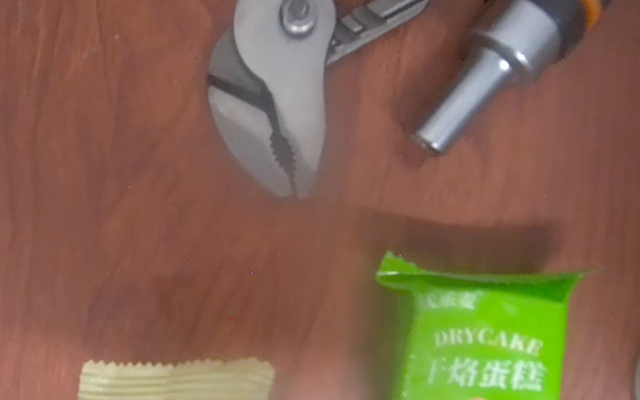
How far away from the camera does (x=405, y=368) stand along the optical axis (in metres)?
0.13

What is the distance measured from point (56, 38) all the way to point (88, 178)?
0.04 m

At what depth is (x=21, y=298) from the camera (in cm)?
13.8

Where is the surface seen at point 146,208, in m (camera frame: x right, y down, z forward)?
(-0.055, 0.002, 0.144)

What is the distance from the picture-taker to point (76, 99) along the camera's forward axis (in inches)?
5.60

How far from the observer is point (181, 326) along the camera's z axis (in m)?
0.14

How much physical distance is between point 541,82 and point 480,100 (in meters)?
0.03

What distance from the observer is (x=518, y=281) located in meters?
0.14

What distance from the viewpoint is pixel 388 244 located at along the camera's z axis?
5.93 inches

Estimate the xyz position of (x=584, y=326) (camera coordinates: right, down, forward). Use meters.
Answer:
(0.074, 0.035, 0.156)

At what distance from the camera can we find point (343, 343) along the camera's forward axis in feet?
0.49

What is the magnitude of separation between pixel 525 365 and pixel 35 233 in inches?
5.83

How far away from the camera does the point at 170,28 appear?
14.6 cm

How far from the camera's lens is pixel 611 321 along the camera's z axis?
0.513ft

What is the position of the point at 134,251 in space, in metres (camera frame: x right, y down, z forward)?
(-0.059, 0.015, 0.143)

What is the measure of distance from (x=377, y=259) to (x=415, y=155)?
0.100 ft

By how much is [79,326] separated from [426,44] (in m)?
0.13

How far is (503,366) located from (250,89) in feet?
0.32
